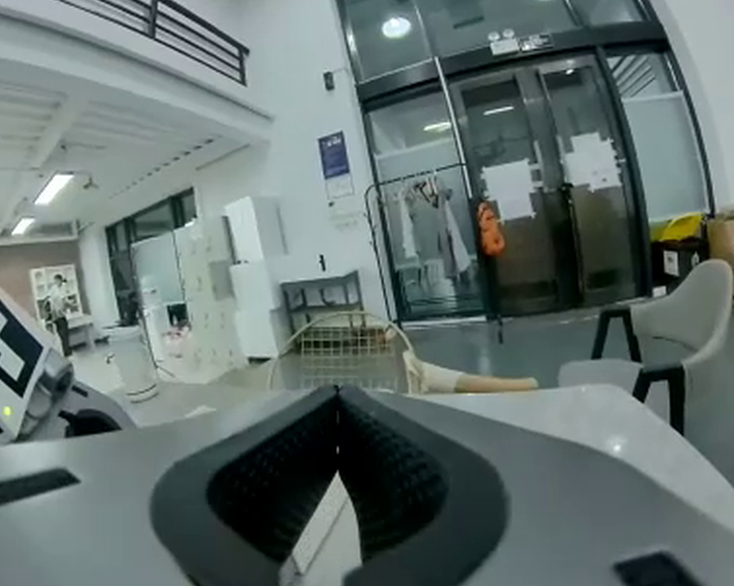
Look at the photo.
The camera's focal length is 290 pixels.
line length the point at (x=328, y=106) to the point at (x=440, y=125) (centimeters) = 118.3
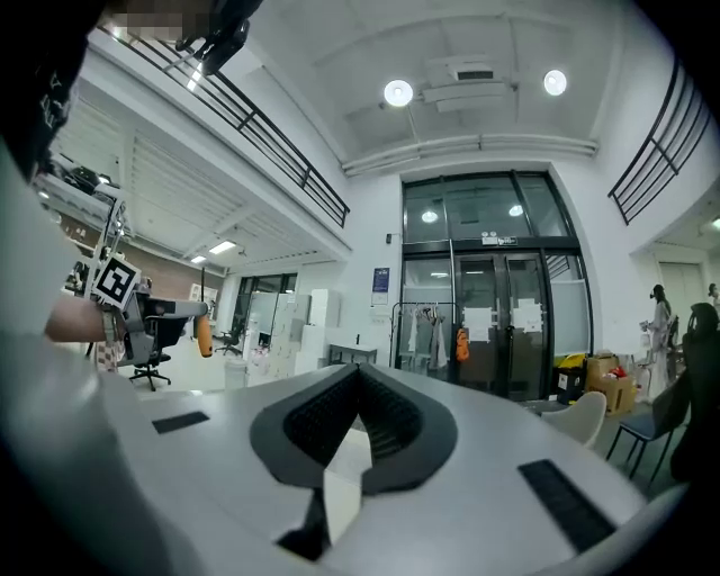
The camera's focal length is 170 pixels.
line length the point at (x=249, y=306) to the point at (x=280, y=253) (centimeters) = 228.6
